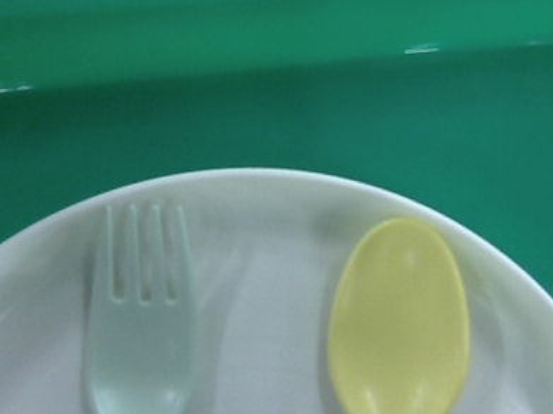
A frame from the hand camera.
viewer distance to point <378, 79> - 17.1 centimetres
viewer distance to point <53, 226> - 15.9 centimetres
viewer distance to point <393, 26> - 16.1 centimetres
viewer distance to point <316, 290> - 16.8 centimetres
viewer distance to point <488, 362> - 16.6 centimetres
viewer distance to point <410, 387> - 16.2 centimetres
range point <488, 362> to point <393, 26> - 8.9 centimetres
point <471, 406> camera depth - 16.7 centimetres
